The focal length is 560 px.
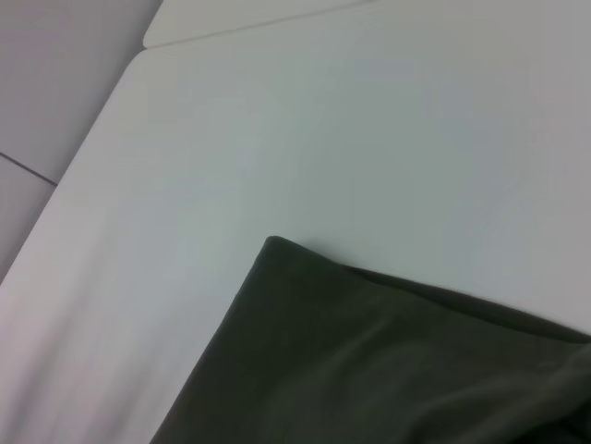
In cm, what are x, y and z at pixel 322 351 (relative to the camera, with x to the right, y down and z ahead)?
(1.2, 7.2, 31.6)

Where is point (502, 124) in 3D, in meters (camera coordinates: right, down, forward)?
(0.113, -0.055, 0.316)

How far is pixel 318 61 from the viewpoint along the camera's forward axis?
1.540ft

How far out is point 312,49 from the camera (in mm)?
483

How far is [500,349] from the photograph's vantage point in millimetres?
257

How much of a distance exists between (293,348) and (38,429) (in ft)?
0.951

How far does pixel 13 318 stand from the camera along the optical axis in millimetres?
616

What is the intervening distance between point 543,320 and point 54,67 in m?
0.669

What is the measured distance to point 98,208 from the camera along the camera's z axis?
0.611m

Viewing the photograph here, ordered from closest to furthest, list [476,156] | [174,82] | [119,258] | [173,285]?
[476,156] → [173,285] → [119,258] → [174,82]

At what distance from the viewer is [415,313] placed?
0.291 metres

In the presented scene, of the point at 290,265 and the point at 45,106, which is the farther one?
the point at 45,106

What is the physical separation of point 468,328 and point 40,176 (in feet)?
2.038

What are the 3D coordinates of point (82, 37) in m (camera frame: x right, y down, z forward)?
(-0.283, -0.241, 0.733)

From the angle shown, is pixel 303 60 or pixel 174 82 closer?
pixel 303 60

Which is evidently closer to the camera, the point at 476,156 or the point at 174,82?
the point at 476,156

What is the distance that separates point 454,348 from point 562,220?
7.9 centimetres

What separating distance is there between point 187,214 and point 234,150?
6.9cm

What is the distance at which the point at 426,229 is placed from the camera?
0.316m

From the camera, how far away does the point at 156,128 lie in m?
0.613

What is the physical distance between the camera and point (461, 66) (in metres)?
0.358

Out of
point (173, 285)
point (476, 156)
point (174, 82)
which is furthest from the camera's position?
point (174, 82)

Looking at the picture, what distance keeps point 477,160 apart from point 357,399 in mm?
146
